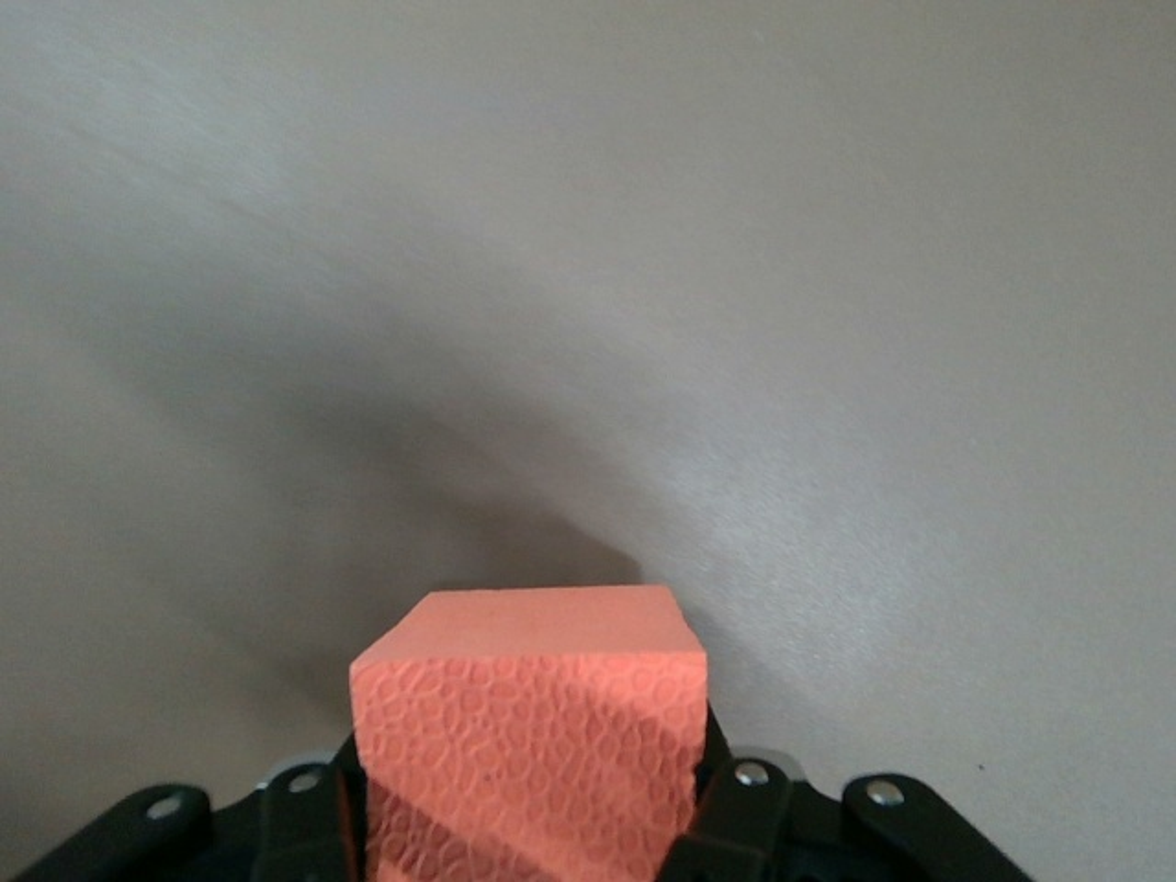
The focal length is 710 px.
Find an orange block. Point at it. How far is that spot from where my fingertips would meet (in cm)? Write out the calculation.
Where the fingertips would meet: pixel (545, 702), depth ≈ 16.4 cm
Orange block: pixel (533, 717), depth ≈ 11.4 cm
Forward = object depth - fingertip depth = 11.4 - 16.4 = -5.0 cm
Right of the fingertips ≈ 0.1 cm
Down from the fingertips ≈ -1.6 cm
Total distance = sqrt(forward^2 + right^2 + down^2) = sqrt((-5.0)^2 + 0.1^2 + (-1.6)^2) = 5.3 cm
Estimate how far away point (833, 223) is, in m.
0.198
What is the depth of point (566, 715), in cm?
11.4
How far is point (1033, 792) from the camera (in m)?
0.197
